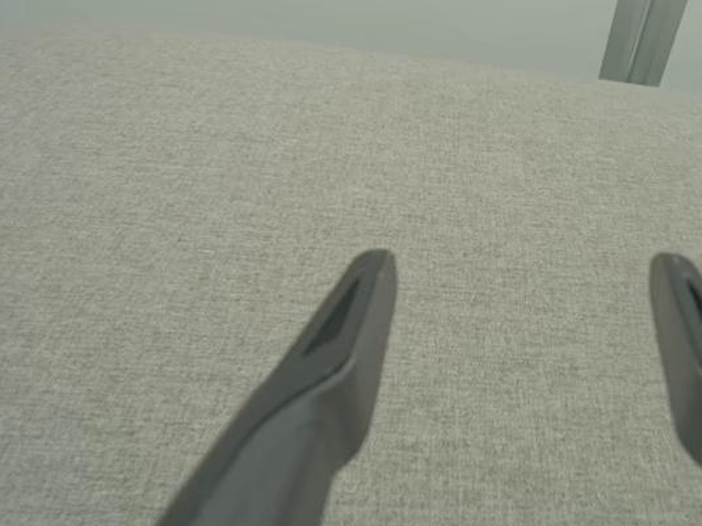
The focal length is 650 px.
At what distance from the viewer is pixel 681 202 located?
273mm

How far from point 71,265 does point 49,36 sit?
23.3 cm

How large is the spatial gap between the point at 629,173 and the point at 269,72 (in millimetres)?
206

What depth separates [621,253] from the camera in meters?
0.245

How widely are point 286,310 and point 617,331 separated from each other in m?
0.115

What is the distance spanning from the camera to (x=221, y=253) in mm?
249

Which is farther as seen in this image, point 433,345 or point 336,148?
point 336,148

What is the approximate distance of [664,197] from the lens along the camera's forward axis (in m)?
0.277

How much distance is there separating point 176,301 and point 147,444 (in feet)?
0.176

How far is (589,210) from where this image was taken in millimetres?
267

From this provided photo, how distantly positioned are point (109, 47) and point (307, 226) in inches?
8.48

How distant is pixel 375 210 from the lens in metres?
0.267

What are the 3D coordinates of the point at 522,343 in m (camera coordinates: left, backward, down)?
(-0.058, -0.212, 0.027)

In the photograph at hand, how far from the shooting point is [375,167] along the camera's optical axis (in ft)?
0.957

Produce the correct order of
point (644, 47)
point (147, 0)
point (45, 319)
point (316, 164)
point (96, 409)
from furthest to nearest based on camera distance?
point (147, 0) > point (644, 47) > point (316, 164) > point (45, 319) > point (96, 409)

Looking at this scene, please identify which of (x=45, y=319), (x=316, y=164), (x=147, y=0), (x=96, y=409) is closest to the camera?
(x=96, y=409)

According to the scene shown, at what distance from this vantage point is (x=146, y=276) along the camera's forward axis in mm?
241

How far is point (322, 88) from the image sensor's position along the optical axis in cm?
35.9

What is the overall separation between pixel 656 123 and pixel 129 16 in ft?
2.036

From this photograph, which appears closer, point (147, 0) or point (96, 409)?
point (96, 409)

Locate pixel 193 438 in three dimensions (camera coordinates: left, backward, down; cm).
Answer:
(4.2, -19.4, 4.9)

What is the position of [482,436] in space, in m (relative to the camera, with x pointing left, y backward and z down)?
(-0.039, -0.188, 0.051)

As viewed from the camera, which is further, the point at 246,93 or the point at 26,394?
the point at 246,93
